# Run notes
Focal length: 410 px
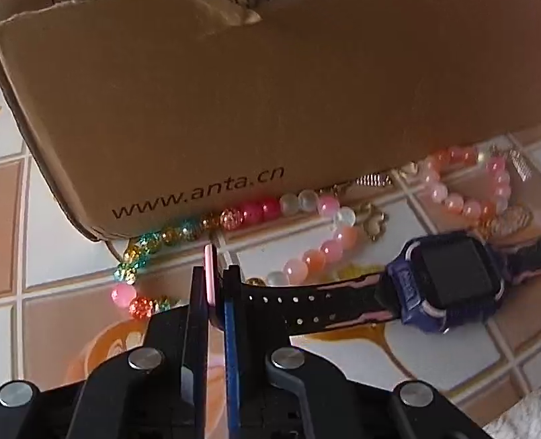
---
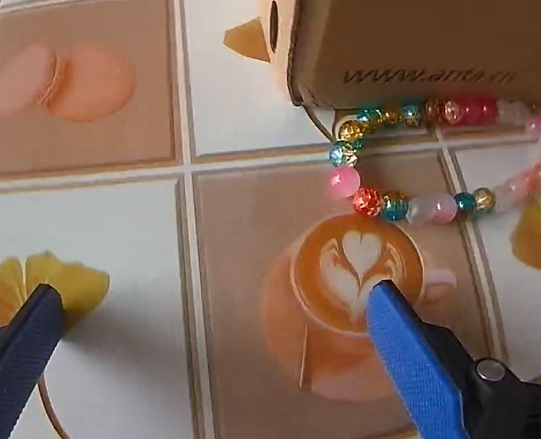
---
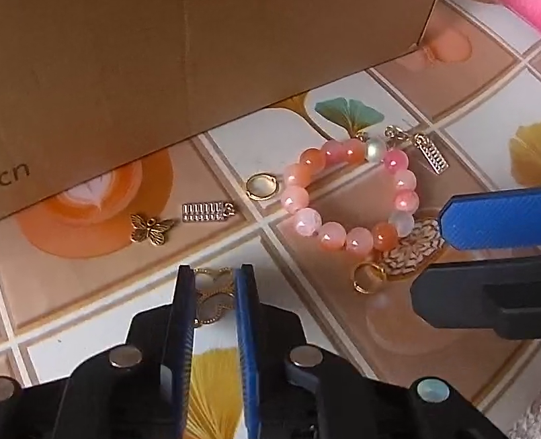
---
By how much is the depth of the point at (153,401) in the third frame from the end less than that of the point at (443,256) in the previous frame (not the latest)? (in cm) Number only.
6.2
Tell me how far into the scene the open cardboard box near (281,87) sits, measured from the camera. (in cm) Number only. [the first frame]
14.4
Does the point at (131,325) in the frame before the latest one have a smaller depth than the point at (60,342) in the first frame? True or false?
True
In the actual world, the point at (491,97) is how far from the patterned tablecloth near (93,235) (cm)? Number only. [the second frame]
16.2
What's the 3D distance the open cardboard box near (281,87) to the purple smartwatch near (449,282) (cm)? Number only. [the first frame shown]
9.9
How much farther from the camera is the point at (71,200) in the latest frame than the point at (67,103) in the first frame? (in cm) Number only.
2.4
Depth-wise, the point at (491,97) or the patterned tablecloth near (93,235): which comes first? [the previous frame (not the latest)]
patterned tablecloth near (93,235)
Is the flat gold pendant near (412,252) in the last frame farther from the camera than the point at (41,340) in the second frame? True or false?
True
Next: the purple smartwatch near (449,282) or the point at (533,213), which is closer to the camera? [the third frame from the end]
purple smartwatch near (449,282)
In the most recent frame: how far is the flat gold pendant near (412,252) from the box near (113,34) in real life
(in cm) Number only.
12.4
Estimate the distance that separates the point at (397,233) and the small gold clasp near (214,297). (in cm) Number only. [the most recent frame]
6.7
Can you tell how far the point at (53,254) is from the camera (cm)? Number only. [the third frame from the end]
17.6
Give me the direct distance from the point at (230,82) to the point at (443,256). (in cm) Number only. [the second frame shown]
10.1
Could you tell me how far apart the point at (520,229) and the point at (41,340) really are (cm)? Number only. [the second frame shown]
16.6
